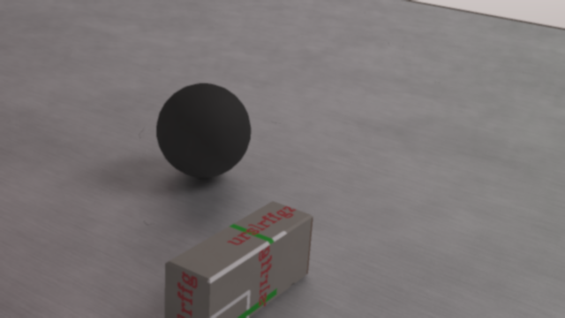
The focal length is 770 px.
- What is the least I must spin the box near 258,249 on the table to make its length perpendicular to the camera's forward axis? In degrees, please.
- Roughly 56 degrees.
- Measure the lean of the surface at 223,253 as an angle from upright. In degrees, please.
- Roughly 90 degrees.
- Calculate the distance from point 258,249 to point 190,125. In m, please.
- Roughly 0.098 m.
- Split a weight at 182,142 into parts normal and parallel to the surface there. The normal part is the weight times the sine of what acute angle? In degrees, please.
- Roughly 3 degrees.
